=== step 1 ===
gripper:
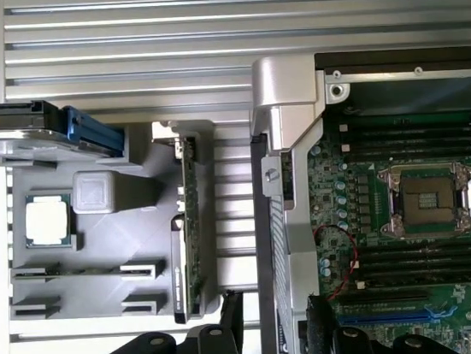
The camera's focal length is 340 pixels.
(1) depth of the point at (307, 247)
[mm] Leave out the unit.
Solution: 197
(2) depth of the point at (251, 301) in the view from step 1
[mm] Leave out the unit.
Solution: 361
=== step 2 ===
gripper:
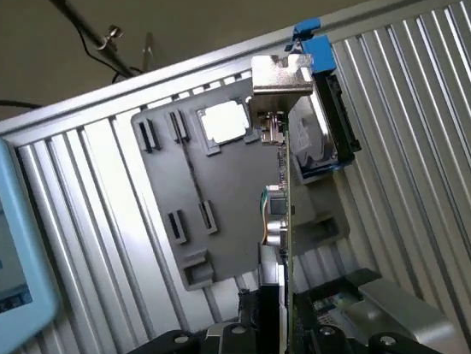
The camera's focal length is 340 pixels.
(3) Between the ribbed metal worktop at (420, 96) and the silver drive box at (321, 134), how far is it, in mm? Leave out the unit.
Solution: 236
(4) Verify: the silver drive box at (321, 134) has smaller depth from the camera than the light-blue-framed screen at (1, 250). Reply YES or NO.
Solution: YES
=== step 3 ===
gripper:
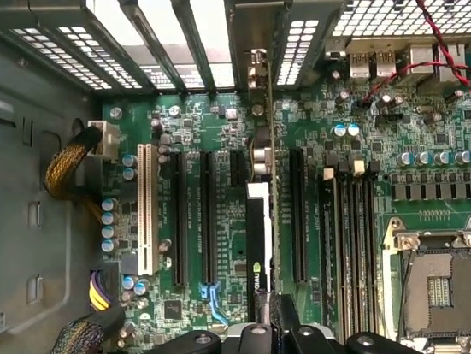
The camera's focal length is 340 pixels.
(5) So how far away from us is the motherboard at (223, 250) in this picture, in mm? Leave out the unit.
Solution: 232
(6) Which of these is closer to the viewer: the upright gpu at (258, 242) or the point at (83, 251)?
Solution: upright gpu at (258, 242)
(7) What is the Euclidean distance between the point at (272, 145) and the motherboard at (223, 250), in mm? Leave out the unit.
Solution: 94
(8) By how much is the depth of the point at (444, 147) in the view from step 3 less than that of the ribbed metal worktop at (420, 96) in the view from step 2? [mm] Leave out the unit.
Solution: 183
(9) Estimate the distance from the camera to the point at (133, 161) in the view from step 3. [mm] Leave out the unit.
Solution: 231
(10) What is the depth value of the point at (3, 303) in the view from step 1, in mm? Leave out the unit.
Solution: 373
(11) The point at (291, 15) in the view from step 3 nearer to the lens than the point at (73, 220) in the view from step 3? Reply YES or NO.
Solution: YES
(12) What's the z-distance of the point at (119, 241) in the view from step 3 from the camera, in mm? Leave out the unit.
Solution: 233
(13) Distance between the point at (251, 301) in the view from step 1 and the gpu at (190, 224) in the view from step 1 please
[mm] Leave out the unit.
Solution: 125
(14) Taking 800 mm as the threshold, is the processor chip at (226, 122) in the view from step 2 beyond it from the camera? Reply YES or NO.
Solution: NO
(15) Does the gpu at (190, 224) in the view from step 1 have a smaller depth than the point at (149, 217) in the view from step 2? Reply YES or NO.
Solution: YES
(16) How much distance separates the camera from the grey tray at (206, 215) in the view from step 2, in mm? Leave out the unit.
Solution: 376
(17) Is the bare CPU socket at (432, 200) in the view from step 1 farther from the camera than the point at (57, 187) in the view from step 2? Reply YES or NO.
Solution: NO
